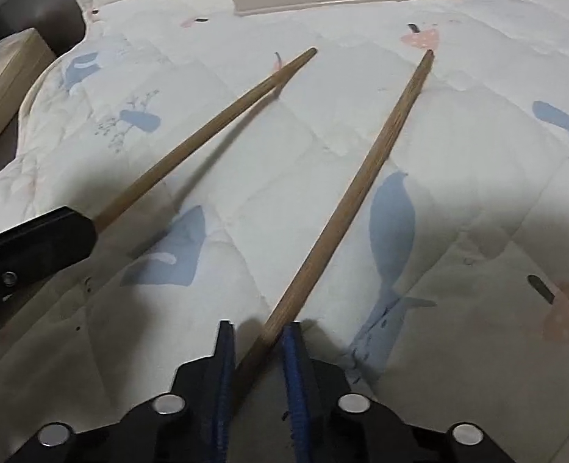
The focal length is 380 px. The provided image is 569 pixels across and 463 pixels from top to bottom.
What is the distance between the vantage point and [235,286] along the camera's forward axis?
143mm

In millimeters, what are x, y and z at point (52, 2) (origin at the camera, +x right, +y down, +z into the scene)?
(-303, -311, 361)

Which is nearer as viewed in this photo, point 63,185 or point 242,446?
point 242,446

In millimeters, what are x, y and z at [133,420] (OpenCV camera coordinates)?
(-31, 40, 67)

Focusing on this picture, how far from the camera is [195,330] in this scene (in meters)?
0.136

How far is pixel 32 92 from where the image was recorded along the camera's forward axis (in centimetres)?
28.3

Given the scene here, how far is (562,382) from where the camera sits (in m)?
0.090

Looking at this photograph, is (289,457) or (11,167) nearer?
(289,457)

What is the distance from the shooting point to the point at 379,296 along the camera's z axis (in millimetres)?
125

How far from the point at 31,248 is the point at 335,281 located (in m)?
0.108

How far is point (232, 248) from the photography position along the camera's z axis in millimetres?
153

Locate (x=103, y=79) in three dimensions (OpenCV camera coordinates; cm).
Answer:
(-15.6, -13.4, 28.1)

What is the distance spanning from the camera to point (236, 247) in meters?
0.153

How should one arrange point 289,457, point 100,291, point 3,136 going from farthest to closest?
point 3,136 → point 100,291 → point 289,457

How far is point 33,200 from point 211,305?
0.555ft

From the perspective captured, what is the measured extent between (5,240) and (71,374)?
0.068 meters

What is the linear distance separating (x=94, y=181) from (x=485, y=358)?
0.716 ft

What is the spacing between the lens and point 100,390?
0.130 metres

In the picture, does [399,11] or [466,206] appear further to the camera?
[399,11]

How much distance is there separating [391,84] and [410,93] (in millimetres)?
16

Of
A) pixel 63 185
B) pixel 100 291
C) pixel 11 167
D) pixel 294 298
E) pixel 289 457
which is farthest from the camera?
pixel 11 167

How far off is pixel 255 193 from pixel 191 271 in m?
0.044

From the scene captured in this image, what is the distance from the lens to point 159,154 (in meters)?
0.200
